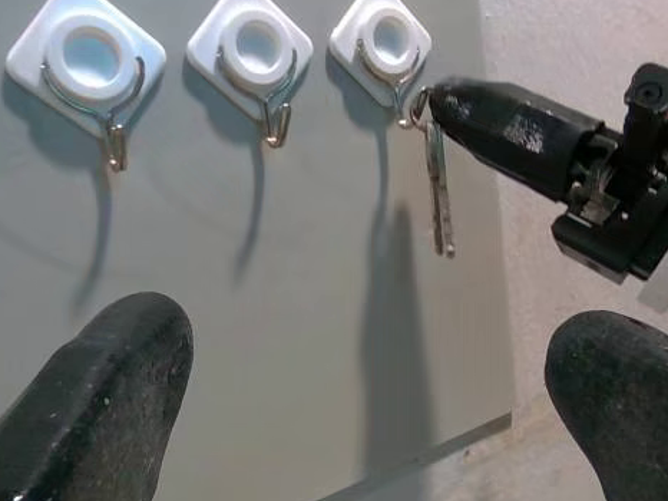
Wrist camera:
[INFO] camera-to-pixel (191, 174) distance: 22 cm.
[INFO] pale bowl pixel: Pale bowl not visible.
[INFO] grey board (x, y): (225, 296)
[INFO] closer: pixel (308, 388) or pixel (181, 312): Pixel (181, 312).
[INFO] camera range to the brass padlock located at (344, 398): Not in this picture.
